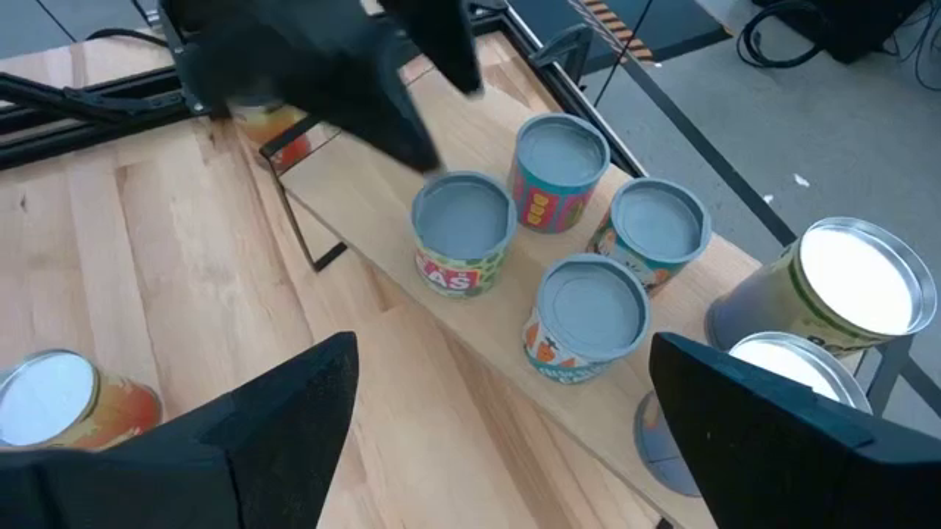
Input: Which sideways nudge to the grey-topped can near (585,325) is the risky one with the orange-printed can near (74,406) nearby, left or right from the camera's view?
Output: left
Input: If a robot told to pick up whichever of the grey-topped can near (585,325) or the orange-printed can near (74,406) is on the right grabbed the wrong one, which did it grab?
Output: the orange-printed can
